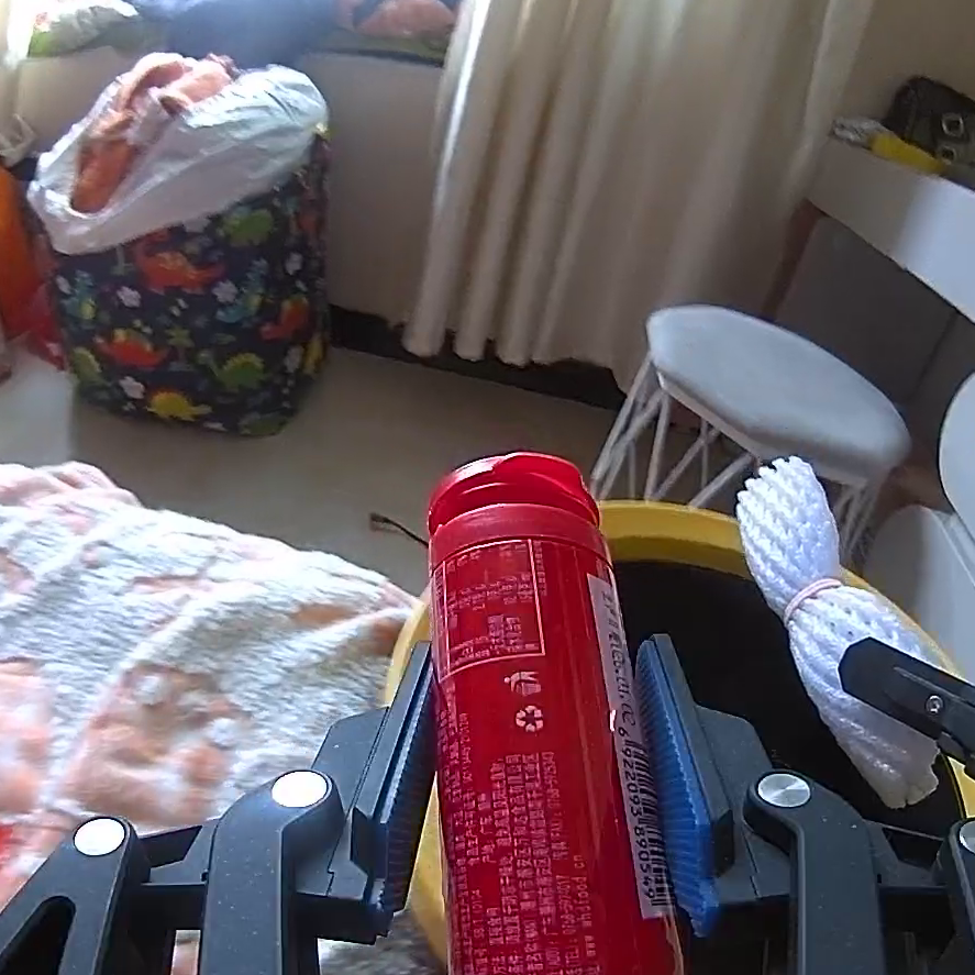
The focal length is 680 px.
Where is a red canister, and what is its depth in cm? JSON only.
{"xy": [535, 740], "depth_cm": 9.0}
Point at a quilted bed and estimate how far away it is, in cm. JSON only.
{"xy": [126, 619], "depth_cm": 22.1}
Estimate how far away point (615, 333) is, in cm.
130.5
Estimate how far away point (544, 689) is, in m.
0.09
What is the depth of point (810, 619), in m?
0.22
